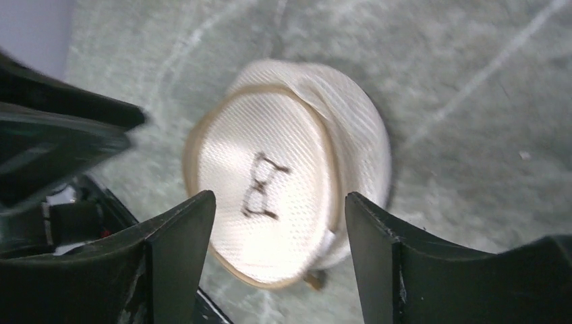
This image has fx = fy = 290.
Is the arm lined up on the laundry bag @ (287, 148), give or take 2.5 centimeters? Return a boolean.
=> false
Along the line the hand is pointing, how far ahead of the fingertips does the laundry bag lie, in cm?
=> 7.3 centimeters
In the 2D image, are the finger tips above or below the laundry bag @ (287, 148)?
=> below
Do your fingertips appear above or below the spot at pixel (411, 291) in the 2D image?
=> above
